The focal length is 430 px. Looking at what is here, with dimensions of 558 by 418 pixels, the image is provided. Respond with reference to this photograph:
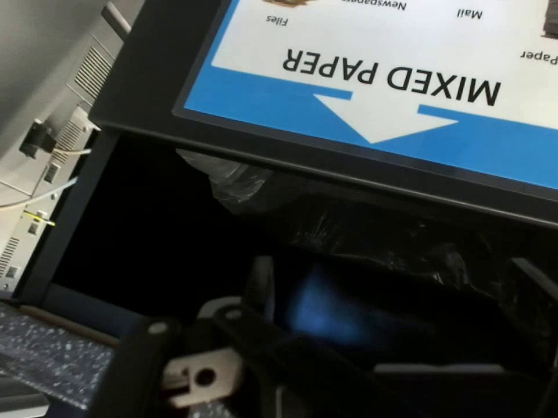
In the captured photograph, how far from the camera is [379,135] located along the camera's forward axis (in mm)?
271

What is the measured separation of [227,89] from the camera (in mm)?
310

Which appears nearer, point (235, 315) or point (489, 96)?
point (235, 315)

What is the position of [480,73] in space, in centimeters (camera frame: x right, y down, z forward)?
(13.1, -8.8, 26.8)

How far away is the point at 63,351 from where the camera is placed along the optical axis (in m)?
0.260

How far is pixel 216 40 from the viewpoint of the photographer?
0.326 meters

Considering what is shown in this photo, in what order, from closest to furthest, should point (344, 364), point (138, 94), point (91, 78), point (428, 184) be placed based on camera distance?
point (344, 364) → point (428, 184) → point (138, 94) → point (91, 78)

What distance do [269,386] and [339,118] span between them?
21.7 centimetres

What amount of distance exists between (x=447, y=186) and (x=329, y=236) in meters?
0.418

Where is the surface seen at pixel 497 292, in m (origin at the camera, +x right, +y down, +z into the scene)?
(0.309, 0.119, 0.583)

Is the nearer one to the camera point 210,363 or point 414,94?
point 210,363

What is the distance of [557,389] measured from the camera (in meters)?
0.076

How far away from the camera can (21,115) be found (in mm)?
669

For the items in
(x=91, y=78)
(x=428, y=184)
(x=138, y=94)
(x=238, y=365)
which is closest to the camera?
(x=238, y=365)

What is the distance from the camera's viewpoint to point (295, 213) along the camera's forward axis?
2.221 ft

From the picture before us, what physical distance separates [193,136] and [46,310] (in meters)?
0.156

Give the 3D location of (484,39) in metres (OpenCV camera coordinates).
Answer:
(0.137, -0.113, 0.276)

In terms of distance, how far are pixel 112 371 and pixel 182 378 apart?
21 mm

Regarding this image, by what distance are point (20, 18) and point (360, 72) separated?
56.7 cm

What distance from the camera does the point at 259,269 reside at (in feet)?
0.471

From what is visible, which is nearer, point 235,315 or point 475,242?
point 235,315

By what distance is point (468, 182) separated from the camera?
0.818ft

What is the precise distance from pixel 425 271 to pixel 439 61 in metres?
0.404
